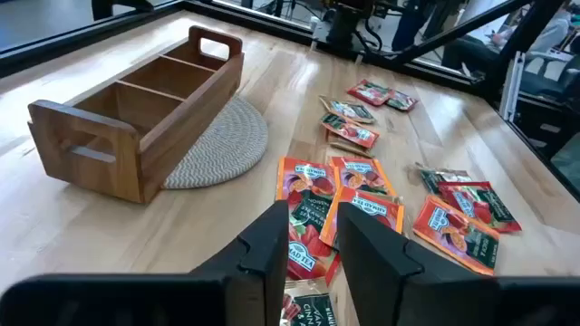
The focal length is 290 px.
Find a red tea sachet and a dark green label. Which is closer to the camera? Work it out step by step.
Red tea sachet: pixel (472, 196), depth ≈ 32.3 cm
Dark green label: pixel (482, 244), depth ≈ 26.8 cm
Depths: 26.8 < 32.3
Closer: dark green label
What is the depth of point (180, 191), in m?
0.23
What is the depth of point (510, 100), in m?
0.58
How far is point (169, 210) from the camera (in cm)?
20.4
